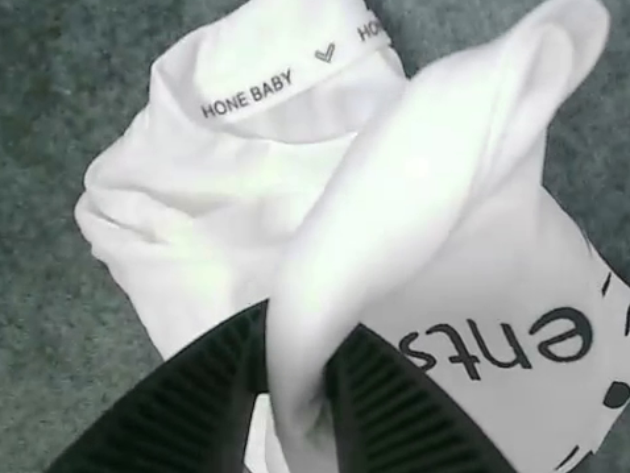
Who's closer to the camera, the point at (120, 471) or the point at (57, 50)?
The point at (120, 471).
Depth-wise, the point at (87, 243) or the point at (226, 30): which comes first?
The point at (226, 30).
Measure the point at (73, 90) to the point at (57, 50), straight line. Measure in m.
0.011 m.
